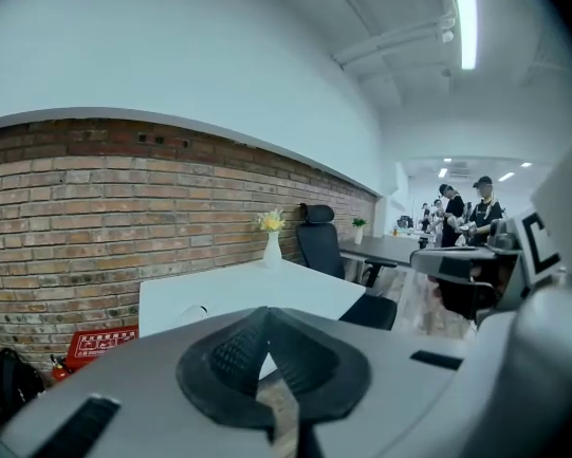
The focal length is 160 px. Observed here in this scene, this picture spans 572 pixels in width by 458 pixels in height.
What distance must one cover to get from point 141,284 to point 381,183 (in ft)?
10.458

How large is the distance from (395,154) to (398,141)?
0.888ft

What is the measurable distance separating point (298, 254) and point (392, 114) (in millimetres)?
3276

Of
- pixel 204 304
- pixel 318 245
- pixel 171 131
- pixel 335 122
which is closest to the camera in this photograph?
pixel 204 304

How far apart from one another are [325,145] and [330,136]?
0.140 m

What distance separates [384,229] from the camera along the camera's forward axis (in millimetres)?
2749

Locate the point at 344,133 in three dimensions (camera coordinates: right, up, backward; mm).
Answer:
(588, 928, -1417)

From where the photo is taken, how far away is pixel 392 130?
247.1 cm

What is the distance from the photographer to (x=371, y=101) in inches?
85.96

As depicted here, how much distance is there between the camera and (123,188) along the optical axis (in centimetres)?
44.3

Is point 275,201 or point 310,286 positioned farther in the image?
point 275,201

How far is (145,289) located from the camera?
47.5 centimetres

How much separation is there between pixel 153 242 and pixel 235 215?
1.419ft

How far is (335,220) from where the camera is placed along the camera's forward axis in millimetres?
1680

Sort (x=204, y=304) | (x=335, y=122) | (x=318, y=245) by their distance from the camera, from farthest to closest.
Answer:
(x=335, y=122) > (x=318, y=245) > (x=204, y=304)

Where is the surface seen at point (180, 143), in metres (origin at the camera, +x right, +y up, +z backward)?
(-0.476, 0.401, -0.588)

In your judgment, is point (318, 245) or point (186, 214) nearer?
point (186, 214)

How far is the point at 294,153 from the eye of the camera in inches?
38.16

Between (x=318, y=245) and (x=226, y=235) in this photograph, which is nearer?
(x=226, y=235)

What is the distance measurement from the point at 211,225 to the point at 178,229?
16.9 centimetres

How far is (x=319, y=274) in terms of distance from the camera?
826mm

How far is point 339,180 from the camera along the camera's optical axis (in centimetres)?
168.0

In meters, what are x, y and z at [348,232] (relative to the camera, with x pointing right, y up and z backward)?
(0.782, -0.039, -1.967)
